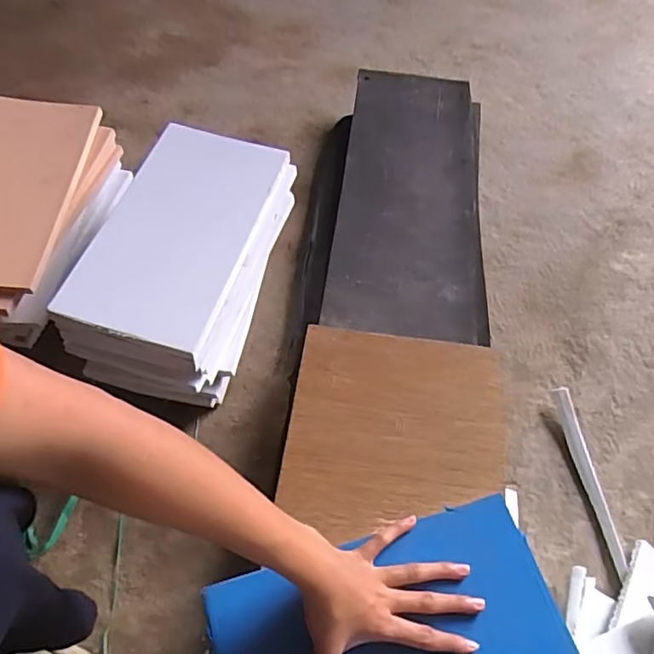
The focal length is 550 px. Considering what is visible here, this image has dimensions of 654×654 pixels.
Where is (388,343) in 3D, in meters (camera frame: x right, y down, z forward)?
(0.072, 0.019, 0.635)

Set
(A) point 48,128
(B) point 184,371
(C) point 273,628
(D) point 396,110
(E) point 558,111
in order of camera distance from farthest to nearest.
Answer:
(E) point 558,111 > (D) point 396,110 > (A) point 48,128 > (B) point 184,371 > (C) point 273,628

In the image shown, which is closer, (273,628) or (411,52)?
(273,628)

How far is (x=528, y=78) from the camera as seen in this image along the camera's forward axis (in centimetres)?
101.4

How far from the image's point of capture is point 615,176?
893 millimetres

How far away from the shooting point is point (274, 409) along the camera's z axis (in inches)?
24.88

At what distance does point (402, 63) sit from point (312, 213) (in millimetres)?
448

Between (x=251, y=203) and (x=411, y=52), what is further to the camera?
(x=411, y=52)

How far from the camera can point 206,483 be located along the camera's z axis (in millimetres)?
325

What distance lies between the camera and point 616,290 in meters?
0.77

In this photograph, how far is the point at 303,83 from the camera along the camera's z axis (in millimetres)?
960

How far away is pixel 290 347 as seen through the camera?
676 millimetres

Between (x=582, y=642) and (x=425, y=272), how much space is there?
0.42 meters

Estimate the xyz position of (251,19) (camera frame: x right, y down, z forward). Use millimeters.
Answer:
(-144, -589, 1048)

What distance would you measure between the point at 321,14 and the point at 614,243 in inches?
28.76

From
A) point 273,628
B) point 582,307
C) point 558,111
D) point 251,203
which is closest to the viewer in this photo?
point 273,628

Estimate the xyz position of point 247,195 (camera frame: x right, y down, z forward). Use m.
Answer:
(-0.090, -0.149, 0.622)

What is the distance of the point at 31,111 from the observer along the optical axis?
69.6 centimetres

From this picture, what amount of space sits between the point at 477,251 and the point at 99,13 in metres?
0.86

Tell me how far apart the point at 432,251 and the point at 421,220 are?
5.5 cm

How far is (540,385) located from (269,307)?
1.180ft

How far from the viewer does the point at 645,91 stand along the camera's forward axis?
40.31 inches

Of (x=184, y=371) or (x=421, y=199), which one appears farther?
(x=421, y=199)
